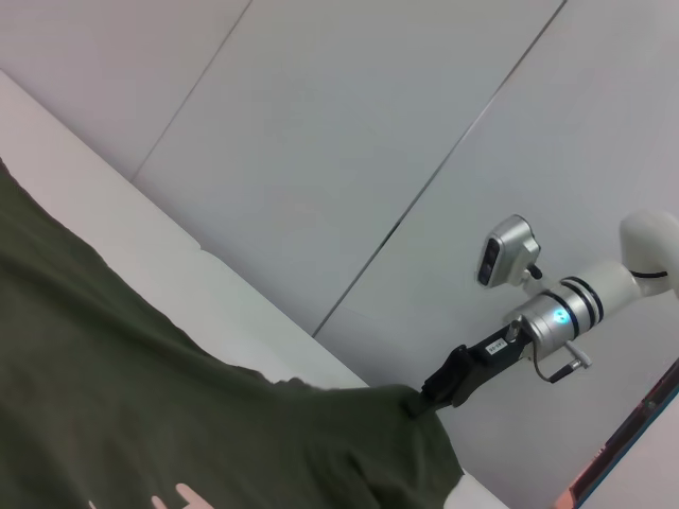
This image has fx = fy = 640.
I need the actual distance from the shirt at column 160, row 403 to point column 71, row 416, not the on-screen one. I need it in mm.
My estimate is 81 mm.
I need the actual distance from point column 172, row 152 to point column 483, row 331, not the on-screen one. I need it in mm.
My estimate is 523 mm.
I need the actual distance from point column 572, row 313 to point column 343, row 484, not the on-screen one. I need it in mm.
My estimate is 304 mm.
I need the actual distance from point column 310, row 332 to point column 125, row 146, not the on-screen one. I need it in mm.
My estimate is 407 mm.
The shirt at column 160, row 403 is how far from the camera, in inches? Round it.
The camera is 18 in from the shirt at column 160, row 403.
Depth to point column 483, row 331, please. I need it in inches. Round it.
Point column 483, row 331 sits about 33 in away.
